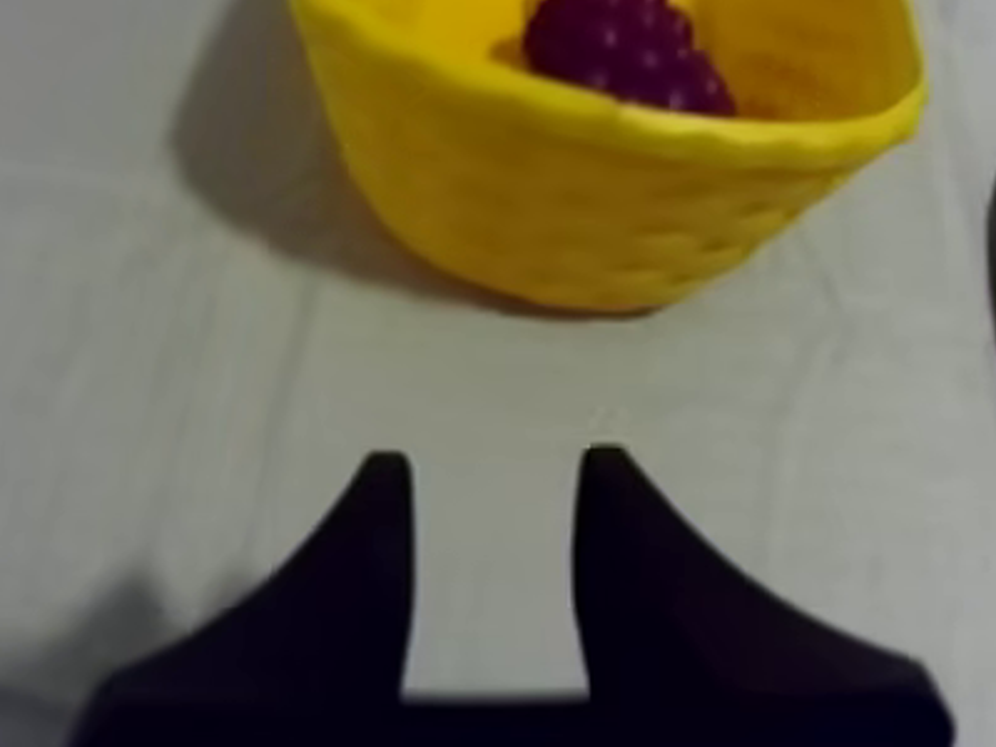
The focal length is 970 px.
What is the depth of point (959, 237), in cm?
37.9
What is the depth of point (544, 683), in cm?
26.5
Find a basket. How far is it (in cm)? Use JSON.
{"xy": [606, 197], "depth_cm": 26.2}
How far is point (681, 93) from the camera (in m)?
0.336
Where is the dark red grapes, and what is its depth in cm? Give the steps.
Position in the image: (628, 33)
Edges: (535, 5), (713, 62)
Span in pixels = sqrt((713 - 535)^2 + (62 - 5)^2) = 187 px
Real span: about 7.1 cm
Distance = focal length * real span / span in pixels = 970 * 7.1 / 187 = 36.8 cm
